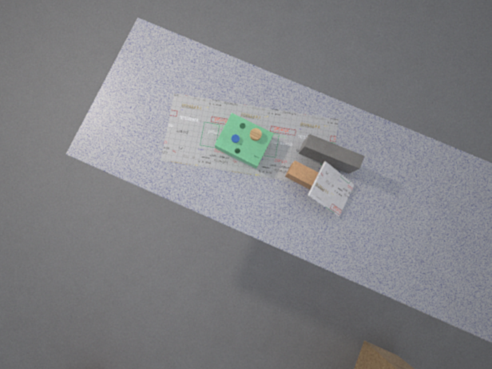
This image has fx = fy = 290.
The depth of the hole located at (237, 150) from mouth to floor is 2.7 cm.
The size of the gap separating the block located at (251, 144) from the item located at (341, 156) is 9.7 cm.
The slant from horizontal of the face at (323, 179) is 29°.
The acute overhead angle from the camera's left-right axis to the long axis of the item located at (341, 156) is 23°.
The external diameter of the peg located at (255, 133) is 3.6 cm.
